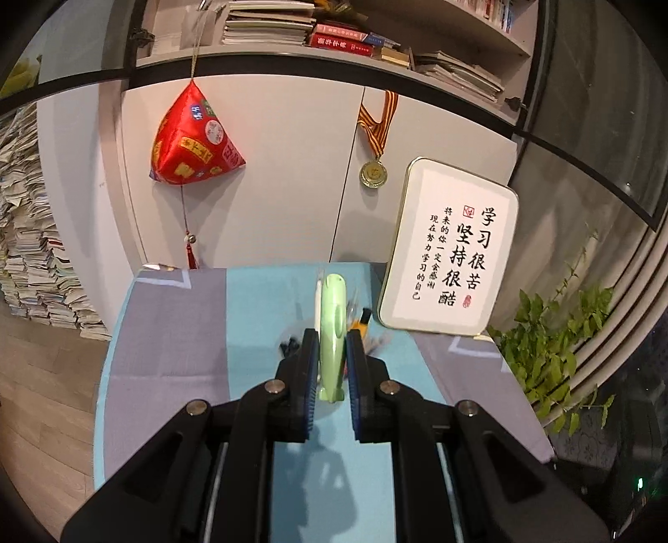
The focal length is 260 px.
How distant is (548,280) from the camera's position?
631 millimetres

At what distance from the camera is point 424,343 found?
1.136 feet

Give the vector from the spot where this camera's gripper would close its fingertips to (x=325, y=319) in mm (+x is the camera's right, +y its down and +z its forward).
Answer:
(-5, -11, 0)

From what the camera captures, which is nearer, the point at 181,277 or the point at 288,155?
the point at 181,277

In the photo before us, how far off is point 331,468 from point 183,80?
2.127ft

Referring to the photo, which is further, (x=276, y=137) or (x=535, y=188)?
(x=535, y=188)

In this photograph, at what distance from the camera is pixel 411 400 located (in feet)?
0.227

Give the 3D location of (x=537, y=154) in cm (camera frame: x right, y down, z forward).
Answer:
(65.4, -38.4, 57.1)

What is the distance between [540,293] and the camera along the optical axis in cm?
66.9

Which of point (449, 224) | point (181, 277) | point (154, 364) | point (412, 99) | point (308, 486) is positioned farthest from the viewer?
point (412, 99)

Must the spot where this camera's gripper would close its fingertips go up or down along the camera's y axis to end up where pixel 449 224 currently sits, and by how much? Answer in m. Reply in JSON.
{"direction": "up", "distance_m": 0.100}

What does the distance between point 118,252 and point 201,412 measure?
2.077 feet

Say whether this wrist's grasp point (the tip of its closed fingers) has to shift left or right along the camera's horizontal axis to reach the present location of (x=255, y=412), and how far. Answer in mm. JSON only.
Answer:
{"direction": "left", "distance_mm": 23}

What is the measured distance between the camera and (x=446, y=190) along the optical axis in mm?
310

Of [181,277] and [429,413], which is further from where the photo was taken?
[181,277]

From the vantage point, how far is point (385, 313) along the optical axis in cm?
35.3

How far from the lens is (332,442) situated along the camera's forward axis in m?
0.226

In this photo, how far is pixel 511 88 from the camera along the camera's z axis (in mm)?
502

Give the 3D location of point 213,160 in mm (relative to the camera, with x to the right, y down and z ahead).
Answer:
(-213, -197, 381)

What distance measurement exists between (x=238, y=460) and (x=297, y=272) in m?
0.380

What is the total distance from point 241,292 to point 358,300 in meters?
0.178

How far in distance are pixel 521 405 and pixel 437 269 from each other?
25.7cm

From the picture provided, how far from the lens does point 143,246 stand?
53.2cm

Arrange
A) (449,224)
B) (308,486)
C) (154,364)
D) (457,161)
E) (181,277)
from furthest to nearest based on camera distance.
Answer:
(457,161)
(181,277)
(449,224)
(154,364)
(308,486)

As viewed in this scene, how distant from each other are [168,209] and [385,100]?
21.47 inches

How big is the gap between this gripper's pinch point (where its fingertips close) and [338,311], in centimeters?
1.5

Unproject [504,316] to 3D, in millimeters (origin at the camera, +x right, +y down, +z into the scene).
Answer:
(609, 158, 769)
